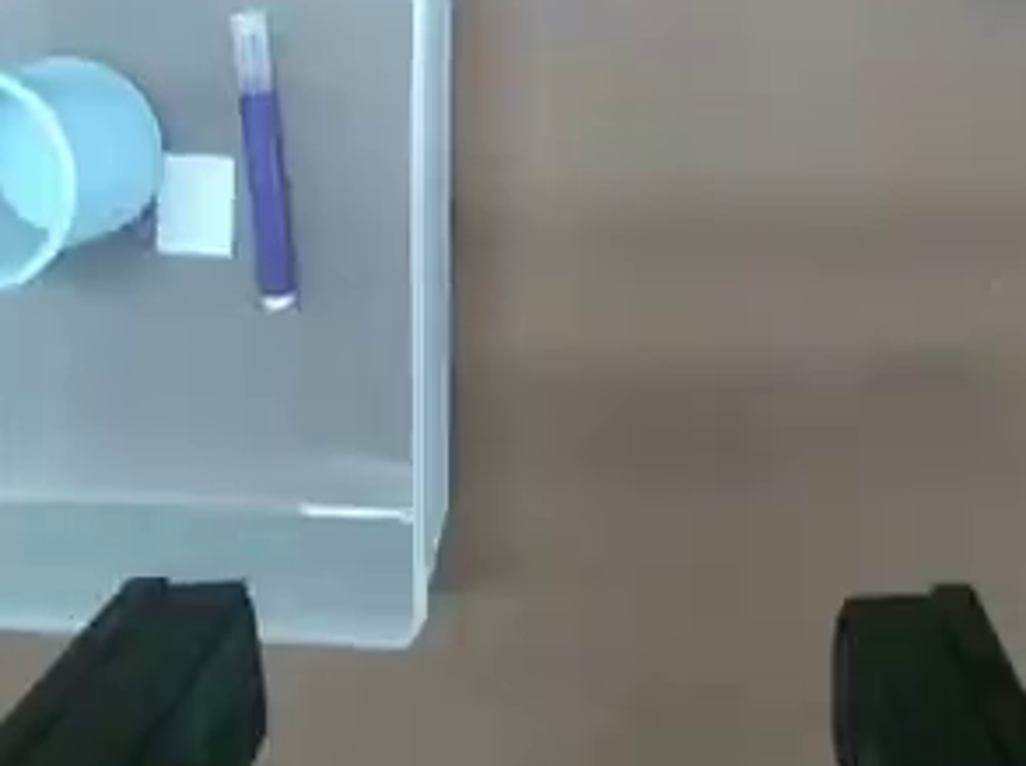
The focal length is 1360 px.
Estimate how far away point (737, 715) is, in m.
0.64
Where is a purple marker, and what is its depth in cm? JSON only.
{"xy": [250, 29], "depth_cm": 60.0}
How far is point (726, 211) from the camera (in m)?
0.61
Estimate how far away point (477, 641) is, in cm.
64.2
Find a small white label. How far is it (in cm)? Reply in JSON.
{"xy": [194, 180], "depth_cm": 61.1}
